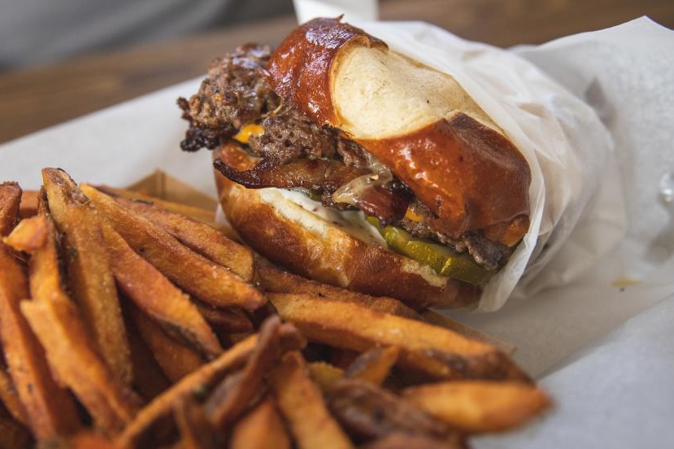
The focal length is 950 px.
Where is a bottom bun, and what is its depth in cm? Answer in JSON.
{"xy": [327, 244], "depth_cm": 32.3}
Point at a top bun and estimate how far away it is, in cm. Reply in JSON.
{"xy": [408, 126], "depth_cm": 29.6}
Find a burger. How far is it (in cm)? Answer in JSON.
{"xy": [360, 165], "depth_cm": 32.0}
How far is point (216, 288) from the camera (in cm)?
27.3
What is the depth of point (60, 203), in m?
0.276
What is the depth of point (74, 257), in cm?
26.6
